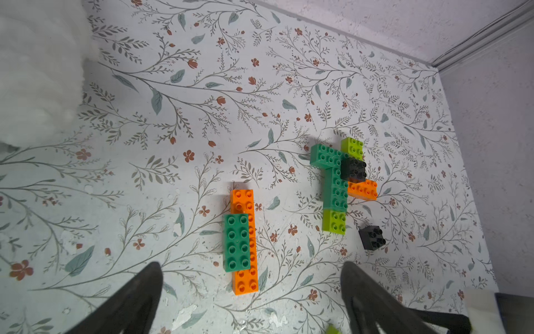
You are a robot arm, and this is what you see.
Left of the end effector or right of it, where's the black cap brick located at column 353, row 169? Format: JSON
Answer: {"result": "right"}
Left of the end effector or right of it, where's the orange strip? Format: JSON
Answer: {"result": "left"}
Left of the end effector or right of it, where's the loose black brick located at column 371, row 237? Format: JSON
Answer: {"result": "right"}
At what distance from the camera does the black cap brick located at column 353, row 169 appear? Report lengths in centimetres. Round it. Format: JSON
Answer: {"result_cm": 31}
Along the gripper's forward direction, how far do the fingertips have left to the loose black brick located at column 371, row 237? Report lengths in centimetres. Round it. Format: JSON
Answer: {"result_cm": 18}
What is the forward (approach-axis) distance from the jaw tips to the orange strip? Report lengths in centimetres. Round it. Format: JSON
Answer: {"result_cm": 9}
